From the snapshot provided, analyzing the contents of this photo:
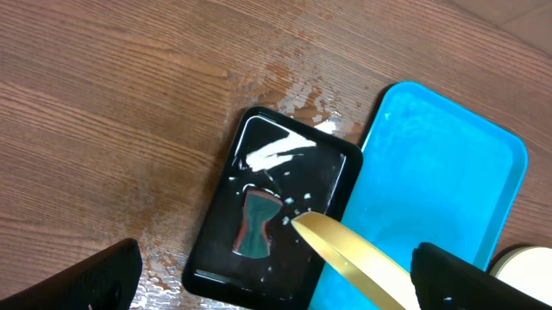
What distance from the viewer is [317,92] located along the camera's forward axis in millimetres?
430

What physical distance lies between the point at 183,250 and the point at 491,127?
21.26 inches

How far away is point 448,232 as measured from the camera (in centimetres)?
48.2

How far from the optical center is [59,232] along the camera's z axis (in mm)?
374

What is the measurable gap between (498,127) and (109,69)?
0.62 m

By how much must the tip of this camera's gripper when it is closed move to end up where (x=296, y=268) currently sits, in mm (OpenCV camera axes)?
(31, 141, 339)

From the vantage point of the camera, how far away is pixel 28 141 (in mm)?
362

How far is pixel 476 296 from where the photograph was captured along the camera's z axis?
0.07 m

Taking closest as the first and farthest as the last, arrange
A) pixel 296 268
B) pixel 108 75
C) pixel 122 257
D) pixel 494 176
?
pixel 122 257, pixel 108 75, pixel 296 268, pixel 494 176

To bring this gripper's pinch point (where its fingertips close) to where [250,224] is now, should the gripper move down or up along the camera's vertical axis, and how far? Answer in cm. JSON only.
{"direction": "down", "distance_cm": 6.5}

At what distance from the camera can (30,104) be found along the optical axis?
1.183 ft

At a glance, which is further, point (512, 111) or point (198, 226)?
point (512, 111)

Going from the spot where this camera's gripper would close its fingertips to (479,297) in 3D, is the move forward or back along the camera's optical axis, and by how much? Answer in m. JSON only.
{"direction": "back", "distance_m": 0.031}

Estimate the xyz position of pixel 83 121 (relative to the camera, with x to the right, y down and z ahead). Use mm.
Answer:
(-260, -45, 373)

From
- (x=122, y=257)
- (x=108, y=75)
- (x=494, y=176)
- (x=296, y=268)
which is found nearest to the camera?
(x=122, y=257)

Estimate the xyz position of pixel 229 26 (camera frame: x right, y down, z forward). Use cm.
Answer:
(-6.8, -18.6, 40.1)

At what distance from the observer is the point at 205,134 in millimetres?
402

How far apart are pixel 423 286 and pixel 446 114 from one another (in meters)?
0.46

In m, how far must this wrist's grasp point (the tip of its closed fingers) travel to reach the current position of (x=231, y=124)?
0.33

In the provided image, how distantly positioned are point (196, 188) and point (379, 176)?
0.29 m

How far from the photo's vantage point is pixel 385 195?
45.6 centimetres

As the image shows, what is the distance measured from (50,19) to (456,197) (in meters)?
0.67

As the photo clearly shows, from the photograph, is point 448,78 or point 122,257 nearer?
point 122,257

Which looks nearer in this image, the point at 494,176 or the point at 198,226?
the point at 198,226

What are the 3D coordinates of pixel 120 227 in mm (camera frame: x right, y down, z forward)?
(-218, 100, 387)

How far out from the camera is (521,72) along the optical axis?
49.7 centimetres

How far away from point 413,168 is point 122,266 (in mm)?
467
